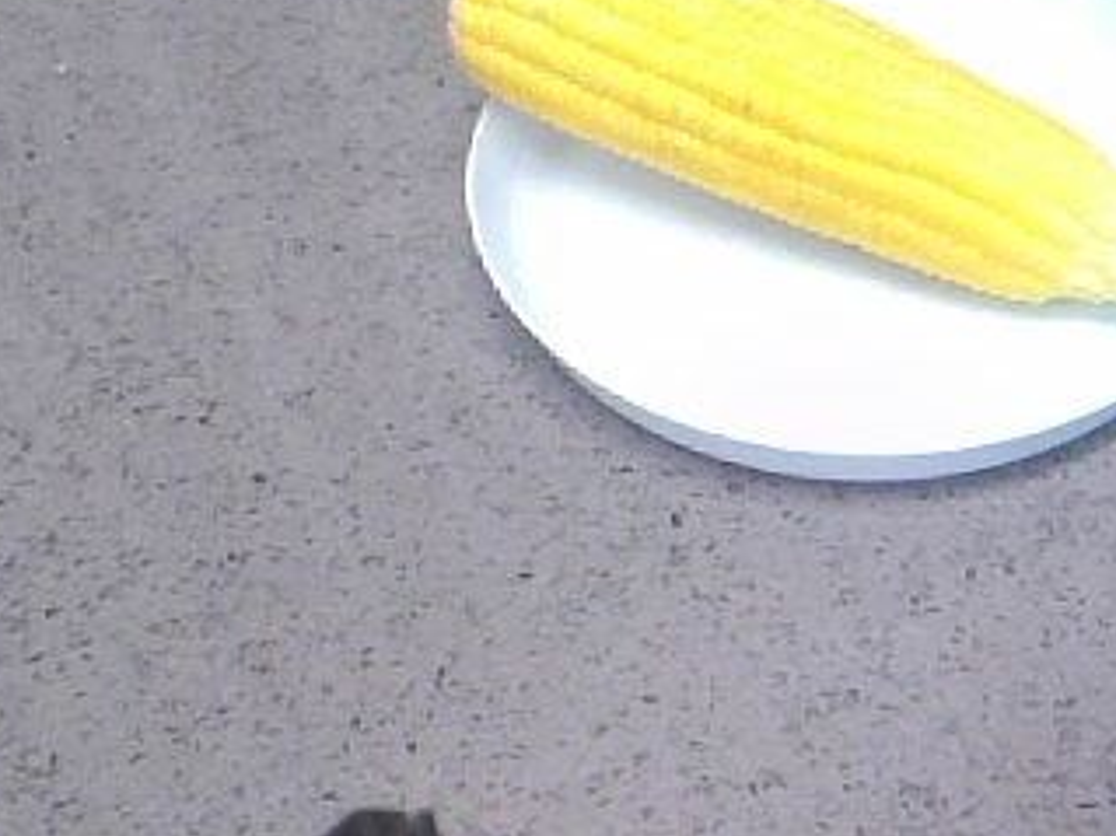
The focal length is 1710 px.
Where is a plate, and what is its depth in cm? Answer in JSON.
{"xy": [760, 341], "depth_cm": 37.9}
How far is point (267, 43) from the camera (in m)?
0.457
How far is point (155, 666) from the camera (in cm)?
33.5
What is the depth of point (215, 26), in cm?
46.3
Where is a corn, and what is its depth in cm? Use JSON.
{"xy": [666, 50], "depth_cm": 36.8}
